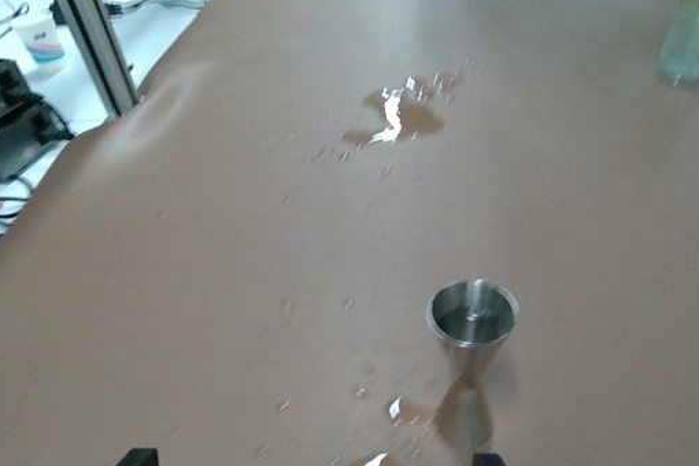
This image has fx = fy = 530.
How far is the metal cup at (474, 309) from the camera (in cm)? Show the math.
Physical size ~ 4.8 cm
Endpoints: (447, 352), (492, 284)
Size in pixels = sqrt((492 - 447)**2 + (352 - 284)**2) = 82 px
Distance from the camera = focal length * physical size / size in pixels = 530 * 4.8 / 82 = 31.0 cm
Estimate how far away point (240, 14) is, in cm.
104.6
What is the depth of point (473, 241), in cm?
50.5
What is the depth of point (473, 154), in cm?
61.3
